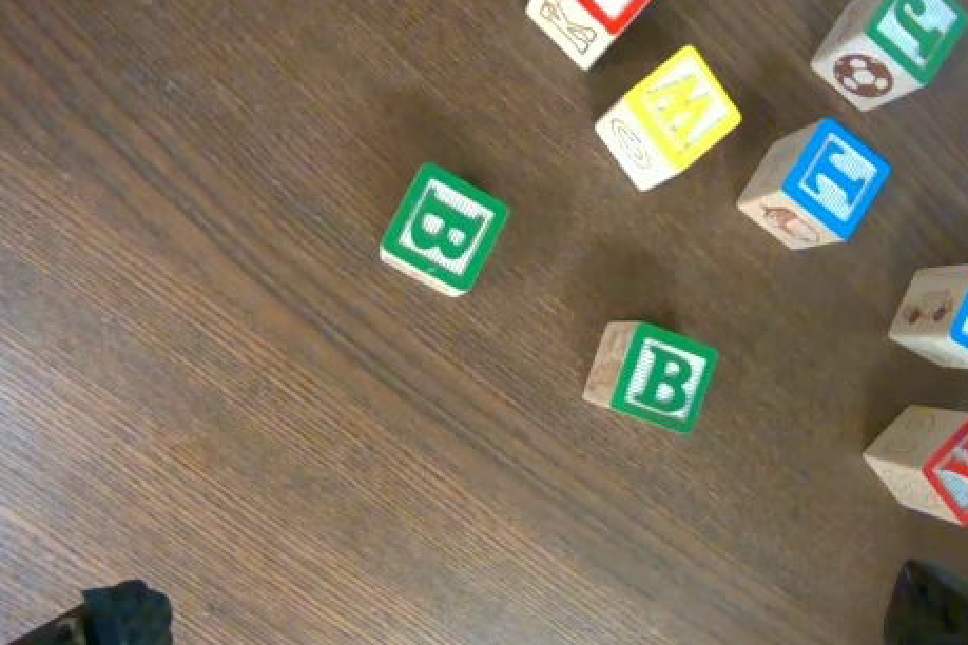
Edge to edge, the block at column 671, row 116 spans 4 centimetres.
